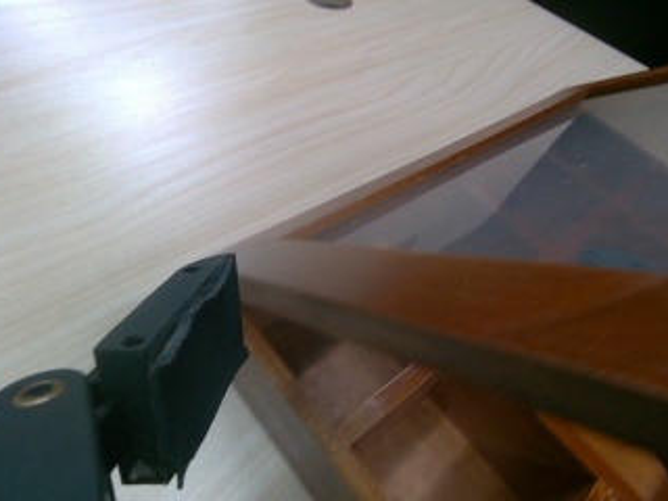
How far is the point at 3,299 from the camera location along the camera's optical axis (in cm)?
20.2

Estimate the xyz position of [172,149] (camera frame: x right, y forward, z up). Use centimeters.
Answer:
(-9.5, 27.4, 6.0)

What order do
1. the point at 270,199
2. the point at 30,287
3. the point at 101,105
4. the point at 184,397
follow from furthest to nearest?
the point at 101,105
the point at 270,199
the point at 30,287
the point at 184,397

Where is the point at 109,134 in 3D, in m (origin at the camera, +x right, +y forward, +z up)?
(-0.131, 0.274, 0.068)

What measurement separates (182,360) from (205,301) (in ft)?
0.035

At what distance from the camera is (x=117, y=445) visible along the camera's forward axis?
0.221ft

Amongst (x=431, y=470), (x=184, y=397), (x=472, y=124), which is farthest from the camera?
(x=472, y=124)

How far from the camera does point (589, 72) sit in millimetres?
439

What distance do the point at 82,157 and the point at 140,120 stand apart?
0.044 meters

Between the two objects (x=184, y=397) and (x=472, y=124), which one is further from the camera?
(x=472, y=124)

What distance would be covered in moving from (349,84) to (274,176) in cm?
12.2

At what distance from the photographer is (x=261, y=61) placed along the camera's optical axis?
34.8 cm

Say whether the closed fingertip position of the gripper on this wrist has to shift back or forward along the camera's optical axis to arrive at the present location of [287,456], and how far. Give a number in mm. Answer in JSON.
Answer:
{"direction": "forward", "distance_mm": 57}

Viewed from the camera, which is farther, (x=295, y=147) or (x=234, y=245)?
(x=295, y=147)

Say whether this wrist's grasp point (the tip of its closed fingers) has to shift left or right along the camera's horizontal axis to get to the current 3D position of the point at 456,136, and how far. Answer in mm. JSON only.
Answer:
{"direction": "right", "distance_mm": 73}

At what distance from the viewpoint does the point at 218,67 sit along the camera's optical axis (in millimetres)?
333

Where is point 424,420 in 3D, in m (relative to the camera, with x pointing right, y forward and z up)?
(0.039, 0.191, -0.073)

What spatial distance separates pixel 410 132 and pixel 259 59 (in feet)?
0.426

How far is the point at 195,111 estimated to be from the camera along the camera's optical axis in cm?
29.9

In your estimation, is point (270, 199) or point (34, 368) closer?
point (34, 368)

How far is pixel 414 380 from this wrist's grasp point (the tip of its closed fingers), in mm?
96

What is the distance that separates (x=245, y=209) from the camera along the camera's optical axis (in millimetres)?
253

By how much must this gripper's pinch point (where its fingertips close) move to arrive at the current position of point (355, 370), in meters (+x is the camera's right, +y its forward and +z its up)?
(-0.007, 0.083, -0.044)

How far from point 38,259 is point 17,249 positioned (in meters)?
0.011

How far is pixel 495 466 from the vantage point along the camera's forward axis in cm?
18.1

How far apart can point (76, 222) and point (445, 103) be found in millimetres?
269

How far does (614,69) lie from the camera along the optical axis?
1.481 ft
